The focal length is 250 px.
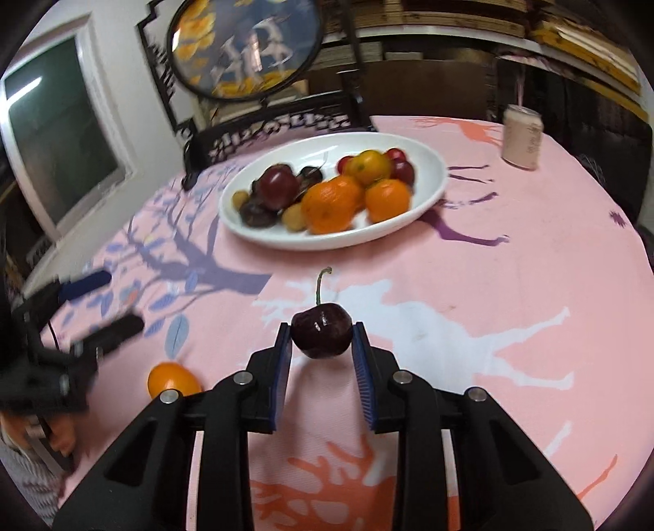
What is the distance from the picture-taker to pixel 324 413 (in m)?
0.124

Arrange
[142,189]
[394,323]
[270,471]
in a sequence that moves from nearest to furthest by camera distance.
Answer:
[270,471] → [394,323] → [142,189]

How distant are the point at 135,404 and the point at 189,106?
5.127 feet

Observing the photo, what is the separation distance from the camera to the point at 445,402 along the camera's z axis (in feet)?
0.229

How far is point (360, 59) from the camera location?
34.2cm

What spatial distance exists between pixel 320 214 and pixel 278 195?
0.048m

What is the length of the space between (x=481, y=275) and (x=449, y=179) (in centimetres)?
15.0

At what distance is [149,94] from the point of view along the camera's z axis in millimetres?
846

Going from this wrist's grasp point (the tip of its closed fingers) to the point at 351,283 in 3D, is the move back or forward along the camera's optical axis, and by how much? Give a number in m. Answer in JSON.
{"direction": "forward", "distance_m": 0.058}

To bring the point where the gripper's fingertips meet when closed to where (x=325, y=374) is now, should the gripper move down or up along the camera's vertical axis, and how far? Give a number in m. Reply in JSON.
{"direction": "down", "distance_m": 0.028}

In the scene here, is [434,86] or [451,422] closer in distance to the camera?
[451,422]

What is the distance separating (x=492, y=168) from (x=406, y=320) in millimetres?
271

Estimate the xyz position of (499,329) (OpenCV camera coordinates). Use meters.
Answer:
(0.114, 0.040, 0.131)

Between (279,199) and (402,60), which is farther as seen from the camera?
(402,60)

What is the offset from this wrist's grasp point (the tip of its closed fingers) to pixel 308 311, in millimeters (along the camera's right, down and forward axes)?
(-8, -15, -10)

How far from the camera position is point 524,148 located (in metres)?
0.240

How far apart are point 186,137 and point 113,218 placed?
91.9 centimetres

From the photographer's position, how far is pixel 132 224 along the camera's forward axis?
385mm

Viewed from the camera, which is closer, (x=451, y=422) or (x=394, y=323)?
(x=451, y=422)

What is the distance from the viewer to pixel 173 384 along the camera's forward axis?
127 mm

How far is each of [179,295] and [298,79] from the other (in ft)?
1.373

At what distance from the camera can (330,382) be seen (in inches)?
5.41

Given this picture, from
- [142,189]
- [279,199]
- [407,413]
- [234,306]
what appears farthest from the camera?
[142,189]

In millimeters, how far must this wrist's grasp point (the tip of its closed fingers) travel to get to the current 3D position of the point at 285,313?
59

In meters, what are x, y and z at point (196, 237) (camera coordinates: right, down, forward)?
(-0.156, -0.036, 0.281)

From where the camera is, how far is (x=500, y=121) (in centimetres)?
71.9

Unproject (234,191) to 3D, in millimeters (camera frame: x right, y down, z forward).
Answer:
(-110, -93, 286)
